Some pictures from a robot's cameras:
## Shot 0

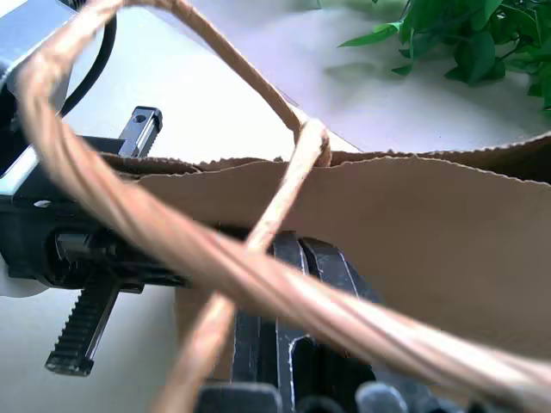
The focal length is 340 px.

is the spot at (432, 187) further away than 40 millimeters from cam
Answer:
Yes
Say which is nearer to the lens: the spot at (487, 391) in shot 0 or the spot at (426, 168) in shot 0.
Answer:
The spot at (487, 391) in shot 0
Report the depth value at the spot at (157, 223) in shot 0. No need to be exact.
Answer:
66 millimeters
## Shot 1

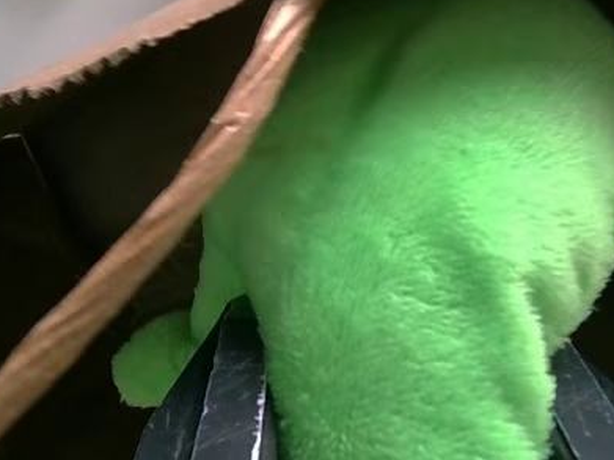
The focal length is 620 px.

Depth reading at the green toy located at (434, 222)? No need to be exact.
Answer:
61 millimeters
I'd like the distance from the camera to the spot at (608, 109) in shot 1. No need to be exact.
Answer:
71 millimeters
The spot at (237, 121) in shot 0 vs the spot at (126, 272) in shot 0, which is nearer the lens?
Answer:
The spot at (126, 272) in shot 0
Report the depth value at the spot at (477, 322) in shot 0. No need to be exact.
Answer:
128 millimeters
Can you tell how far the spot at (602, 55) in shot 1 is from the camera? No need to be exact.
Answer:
74 millimeters
